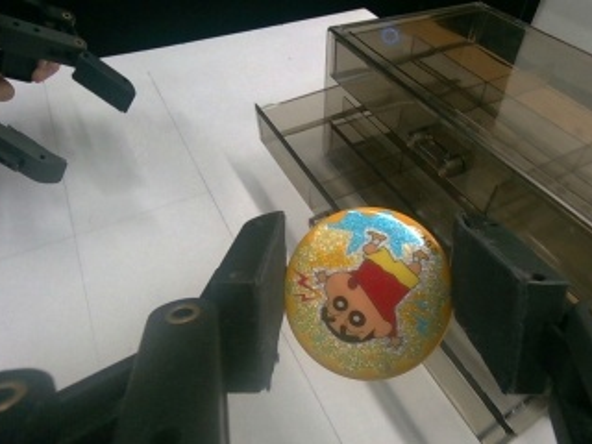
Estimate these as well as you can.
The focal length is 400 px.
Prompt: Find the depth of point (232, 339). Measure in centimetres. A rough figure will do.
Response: 7

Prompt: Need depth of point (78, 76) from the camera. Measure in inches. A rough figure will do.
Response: 11

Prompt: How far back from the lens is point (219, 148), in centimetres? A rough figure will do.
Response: 34

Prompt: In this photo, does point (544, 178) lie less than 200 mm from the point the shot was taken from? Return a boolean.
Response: true

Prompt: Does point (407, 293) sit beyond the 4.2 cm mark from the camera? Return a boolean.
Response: true

